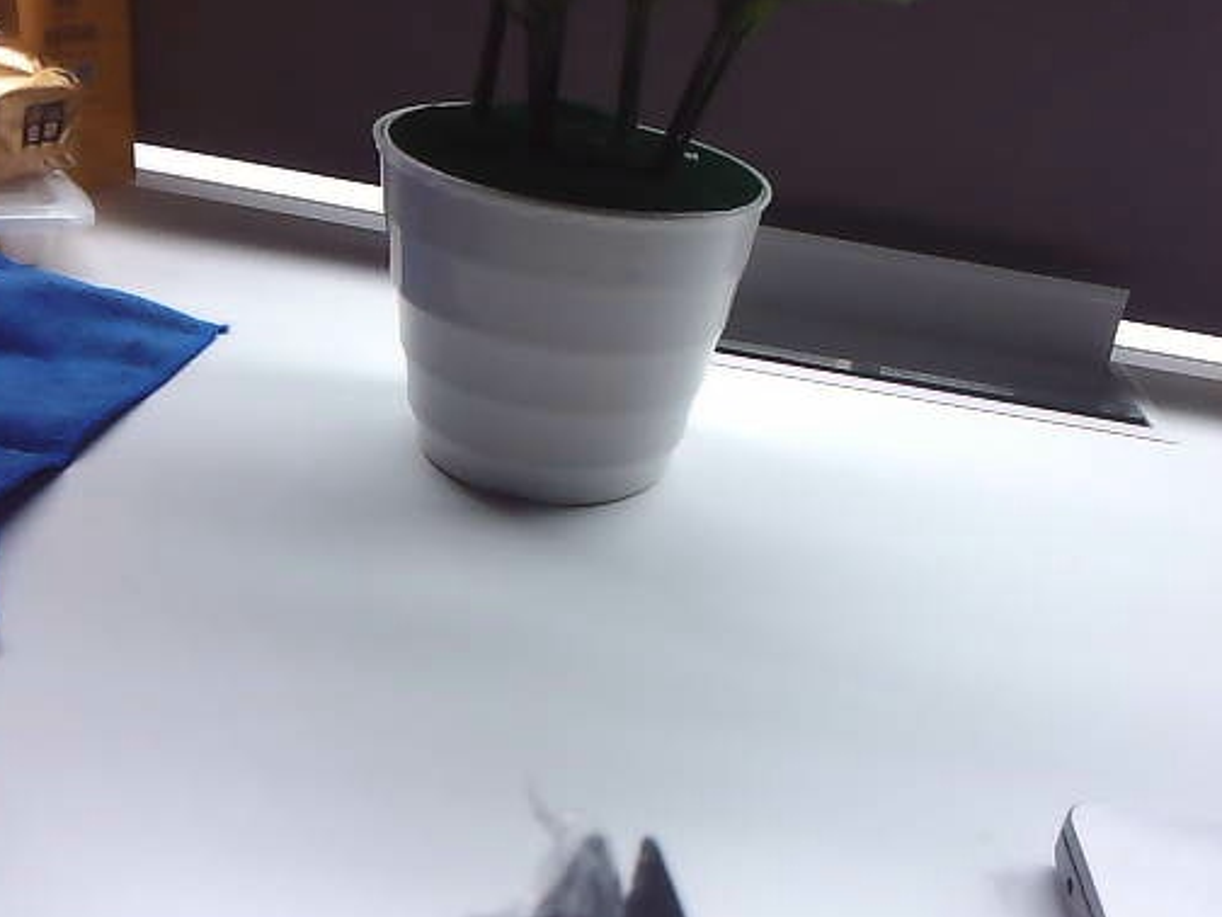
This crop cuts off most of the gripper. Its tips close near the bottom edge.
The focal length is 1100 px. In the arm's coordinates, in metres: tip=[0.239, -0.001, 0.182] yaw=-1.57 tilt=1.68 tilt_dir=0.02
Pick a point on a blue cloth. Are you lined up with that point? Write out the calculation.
Blue cloth: pixel (25, 403)
Going straight down, the gripper lands: below the image
Offset right in the image ≈ -0.256 m
Offset up in the image ≈ 0.334 m
Image right, in the arm's axes = (cos(yaw), sin(yaw)) = (cos(-1.57), sin(-1.57)) = (0.001, -1.000)
Image up, in the arm's axes = (-sin(yaw), cos(yaw)) = (1.000, 0.001)
Move = offset right × image right + offset up × image up = -0.256 × (0.001, -1.000) + 0.334 × (1.000, 0.001) = (0.334, 0.256) m
Target = tip + move = (0.239, -0.001) + (0.334, 0.256) = (0.573, 0.255) m
Distance to move = √(0.334² + 0.256²) = 0.421 m
Lined up (within 0.02 m)? 0.421 ≥ 0.02, so no
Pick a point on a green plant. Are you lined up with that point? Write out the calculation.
Green plant: pixel (563, 306)
Going straight down, the gripper lands: below the image
Offset right in the image ≈ -0.046 m
Offset up in the image ≈ 0.306 m
Image right, in the arm's axes = (cos(yaw), sin(yaw)) = (cos(-1.57), sin(-1.57)) = (0.001, -1.000)
Image up, in the arm's axes = (-sin(yaw), cos(yaw)) = (1.000, 0.001)
Move = offset right × image right + offset up × image up = -0.046 × (0.001, -1.000) + 0.306 × (1.000, 0.001) = (0.306, 0.046) m
Target = tip + move = (0.239, -0.001) + (0.306, 0.046) = (0.545, 0.045) m
Distance to move = √(0.306² + 0.046²) = 0.309 m
Lined up (within 0.02 m)? 0.309 ≥ 0.02, so no
